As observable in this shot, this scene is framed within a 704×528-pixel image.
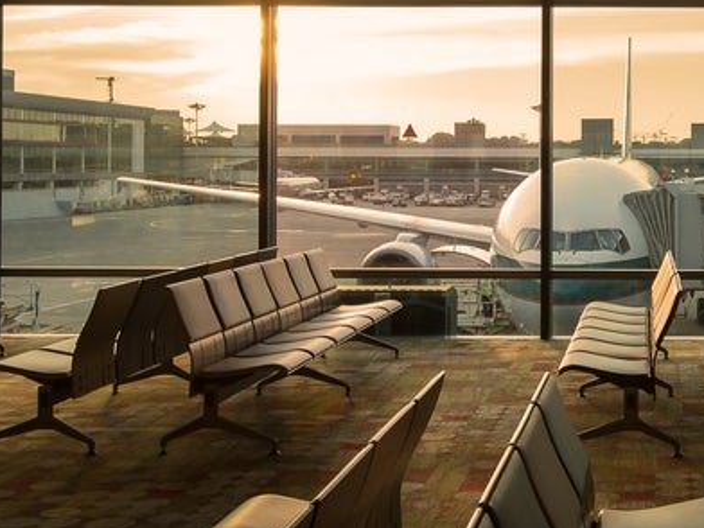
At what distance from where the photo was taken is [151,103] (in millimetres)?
8716

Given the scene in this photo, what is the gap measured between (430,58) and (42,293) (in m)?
3.79

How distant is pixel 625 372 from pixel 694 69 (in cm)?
386

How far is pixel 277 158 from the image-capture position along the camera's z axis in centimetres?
855

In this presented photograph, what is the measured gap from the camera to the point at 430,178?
836 centimetres

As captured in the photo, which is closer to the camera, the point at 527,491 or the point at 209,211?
the point at 527,491

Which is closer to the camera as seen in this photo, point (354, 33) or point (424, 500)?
point (424, 500)

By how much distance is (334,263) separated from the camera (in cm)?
847

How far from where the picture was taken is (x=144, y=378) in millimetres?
6301

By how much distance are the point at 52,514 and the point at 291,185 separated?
182 inches

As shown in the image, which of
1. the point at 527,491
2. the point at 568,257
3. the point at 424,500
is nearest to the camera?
the point at 527,491

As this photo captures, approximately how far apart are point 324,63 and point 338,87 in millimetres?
225

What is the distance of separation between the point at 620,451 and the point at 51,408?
2.91 metres

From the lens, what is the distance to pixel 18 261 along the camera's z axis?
29.1ft

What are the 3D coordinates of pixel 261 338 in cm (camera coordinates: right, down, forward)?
(-51, 43, 594)

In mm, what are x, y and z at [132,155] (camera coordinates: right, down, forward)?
(-1837, -921, 8723)

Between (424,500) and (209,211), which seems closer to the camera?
(424,500)

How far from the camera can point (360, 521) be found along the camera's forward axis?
95.3 inches

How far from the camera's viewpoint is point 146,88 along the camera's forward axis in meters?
8.70

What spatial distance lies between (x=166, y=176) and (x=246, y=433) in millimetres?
4037

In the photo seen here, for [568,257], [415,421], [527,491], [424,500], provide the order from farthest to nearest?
1. [568,257]
2. [424,500]
3. [415,421]
4. [527,491]

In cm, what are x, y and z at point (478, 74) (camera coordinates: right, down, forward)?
(104, -157, 821)

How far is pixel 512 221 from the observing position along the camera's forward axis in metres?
8.28
